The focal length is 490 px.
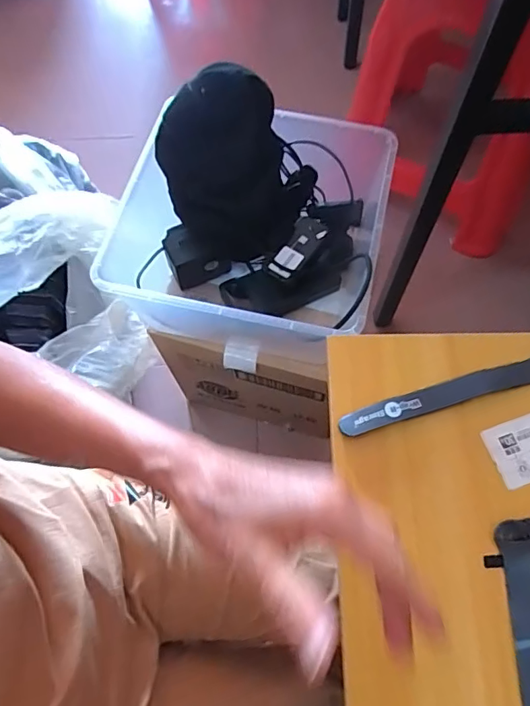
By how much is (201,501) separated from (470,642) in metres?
0.237

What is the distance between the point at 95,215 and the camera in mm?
724

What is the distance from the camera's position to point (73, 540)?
0.386 metres

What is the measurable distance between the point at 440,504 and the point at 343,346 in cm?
14.7

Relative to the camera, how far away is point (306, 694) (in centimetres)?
47.8

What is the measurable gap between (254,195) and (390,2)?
41.1 centimetres

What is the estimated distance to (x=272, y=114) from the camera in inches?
24.57

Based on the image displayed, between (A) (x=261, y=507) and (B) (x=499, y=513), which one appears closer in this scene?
(A) (x=261, y=507)

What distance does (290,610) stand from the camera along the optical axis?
0.639 feet

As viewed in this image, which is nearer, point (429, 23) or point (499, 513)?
point (499, 513)

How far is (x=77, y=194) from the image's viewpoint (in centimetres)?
73.1

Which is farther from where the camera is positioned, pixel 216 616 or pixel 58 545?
pixel 216 616

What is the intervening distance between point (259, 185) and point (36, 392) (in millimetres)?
412

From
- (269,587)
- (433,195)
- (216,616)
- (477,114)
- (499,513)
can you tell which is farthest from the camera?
(433,195)

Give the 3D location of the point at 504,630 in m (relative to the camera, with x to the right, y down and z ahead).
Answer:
(0.168, 0.194, 0.326)

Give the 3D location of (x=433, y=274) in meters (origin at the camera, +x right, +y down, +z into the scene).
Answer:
(0.387, -0.180, 1.105)

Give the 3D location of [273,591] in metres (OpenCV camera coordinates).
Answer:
(0.004, 0.100, 0.201)

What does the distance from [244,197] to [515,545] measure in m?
0.476

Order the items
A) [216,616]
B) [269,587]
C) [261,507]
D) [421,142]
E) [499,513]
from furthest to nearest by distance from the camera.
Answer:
1. [421,142]
2. [216,616]
3. [499,513]
4. [261,507]
5. [269,587]

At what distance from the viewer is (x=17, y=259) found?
0.704 meters

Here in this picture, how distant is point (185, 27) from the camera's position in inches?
63.99

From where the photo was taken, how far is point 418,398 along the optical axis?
38.5 cm

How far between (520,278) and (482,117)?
0.632 meters
